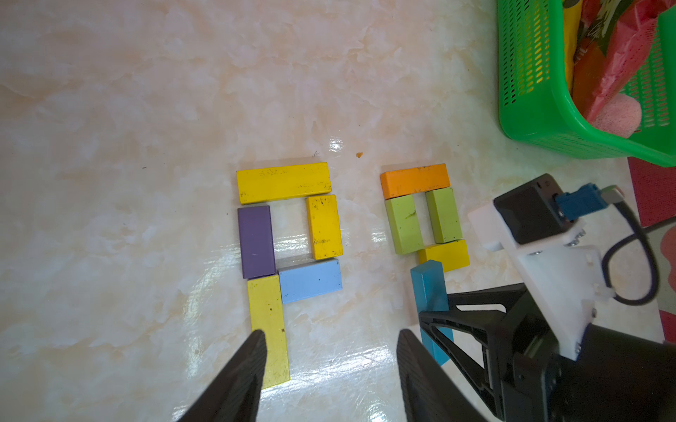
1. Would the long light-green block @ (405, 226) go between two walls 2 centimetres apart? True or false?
False
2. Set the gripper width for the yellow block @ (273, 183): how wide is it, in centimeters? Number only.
3.0
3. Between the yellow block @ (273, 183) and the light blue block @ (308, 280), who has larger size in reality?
yellow block
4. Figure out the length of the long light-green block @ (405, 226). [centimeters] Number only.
6.0
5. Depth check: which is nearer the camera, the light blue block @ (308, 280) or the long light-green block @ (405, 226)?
light blue block
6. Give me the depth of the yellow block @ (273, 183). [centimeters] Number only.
22.8
